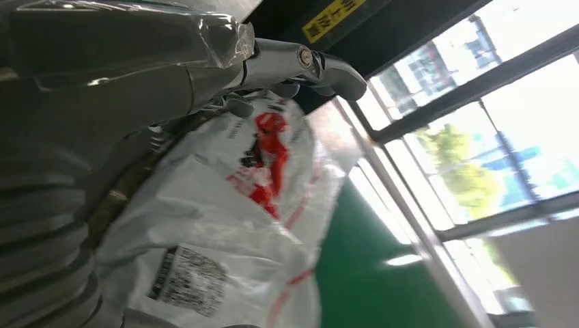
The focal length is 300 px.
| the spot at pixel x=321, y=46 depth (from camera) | 327 mm |
